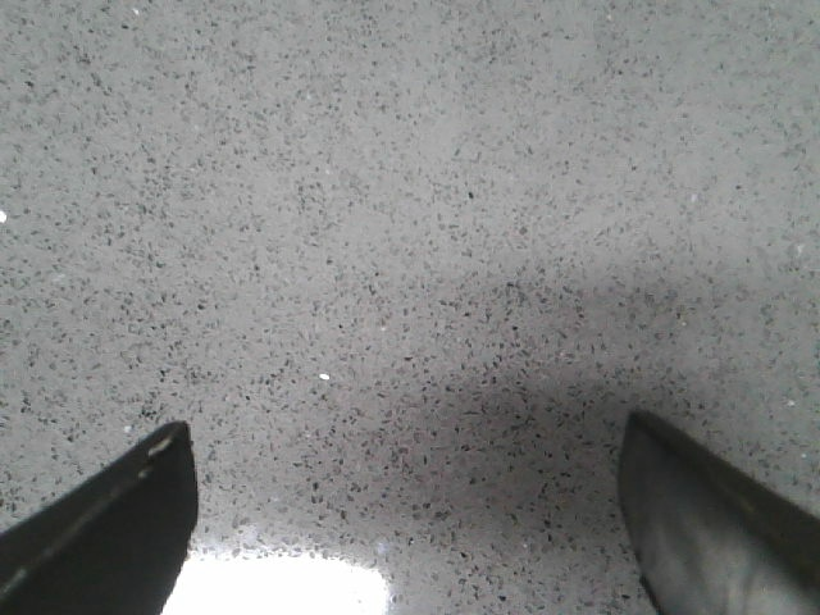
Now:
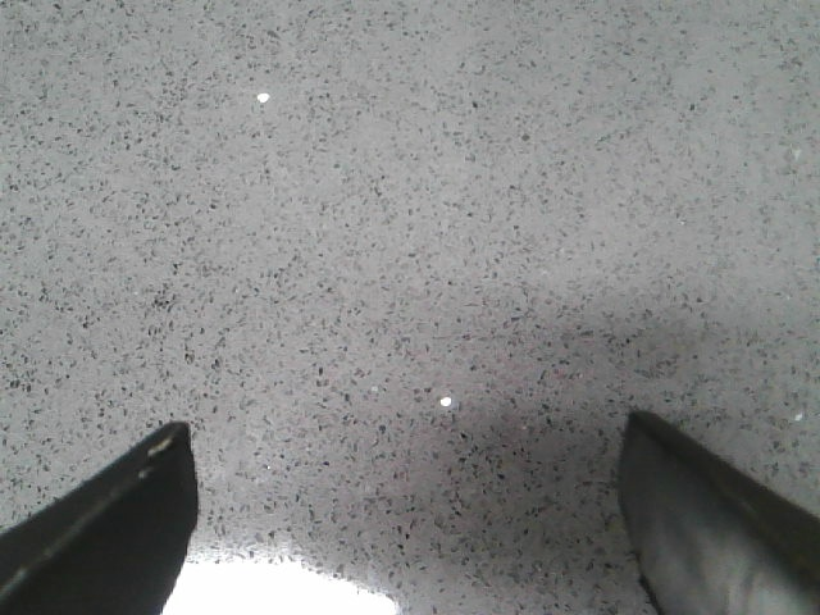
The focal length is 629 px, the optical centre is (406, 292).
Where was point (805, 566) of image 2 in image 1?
on the gripper
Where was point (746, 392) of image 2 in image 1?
hidden
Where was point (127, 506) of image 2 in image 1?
on the gripper
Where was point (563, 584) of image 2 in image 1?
out of view
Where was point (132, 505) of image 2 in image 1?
on the gripper
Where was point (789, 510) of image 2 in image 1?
on the gripper
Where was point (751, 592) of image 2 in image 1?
on the gripper
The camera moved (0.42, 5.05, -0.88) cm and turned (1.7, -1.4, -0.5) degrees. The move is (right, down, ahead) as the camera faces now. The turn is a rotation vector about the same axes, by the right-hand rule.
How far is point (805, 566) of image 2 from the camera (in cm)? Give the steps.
Match in image 1: it moves with the camera, so can't triangulate
Estimated depth ~ 6.9 cm
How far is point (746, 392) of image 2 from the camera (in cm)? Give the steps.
Match in image 1: hidden, so can't triangulate
Estimated depth ~ 24.3 cm
